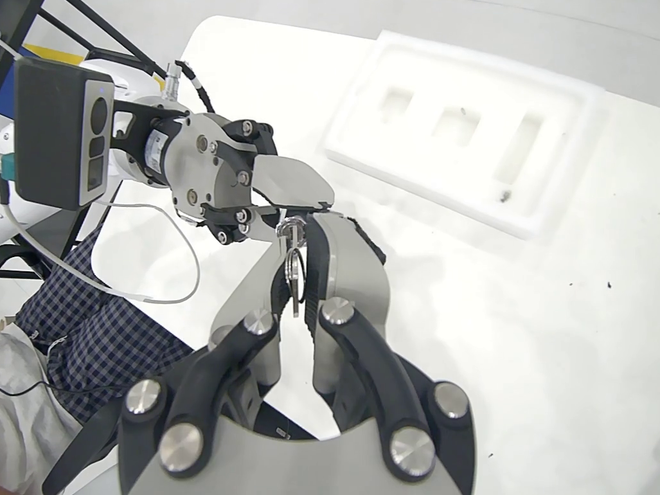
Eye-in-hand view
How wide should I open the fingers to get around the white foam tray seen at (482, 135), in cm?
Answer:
21.4 cm
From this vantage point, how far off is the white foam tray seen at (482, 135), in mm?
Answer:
401 mm
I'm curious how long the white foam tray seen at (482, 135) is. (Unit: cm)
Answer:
31.8 cm
